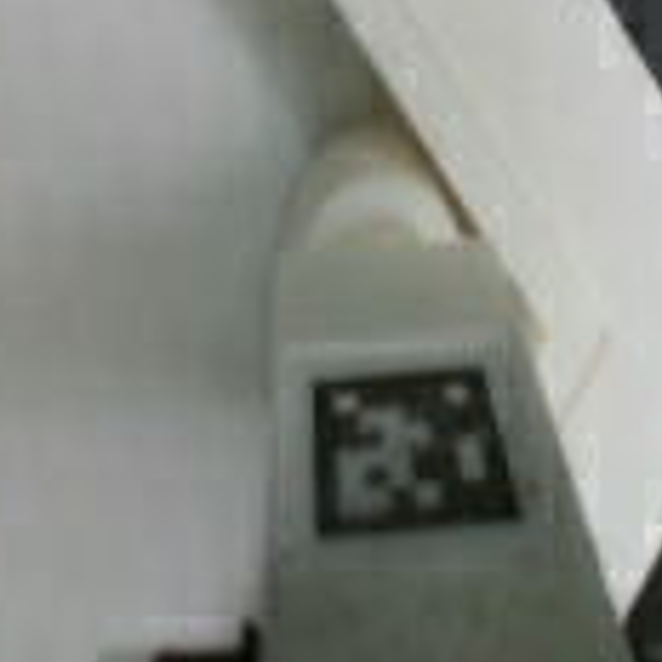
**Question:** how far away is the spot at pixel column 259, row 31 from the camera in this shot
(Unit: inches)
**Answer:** About 6.2 in

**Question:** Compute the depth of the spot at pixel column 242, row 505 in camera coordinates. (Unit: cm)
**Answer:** About 17.1 cm

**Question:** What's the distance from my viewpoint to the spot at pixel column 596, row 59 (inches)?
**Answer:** About 5.2 in

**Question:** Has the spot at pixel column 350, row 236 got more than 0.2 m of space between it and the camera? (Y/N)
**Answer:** N

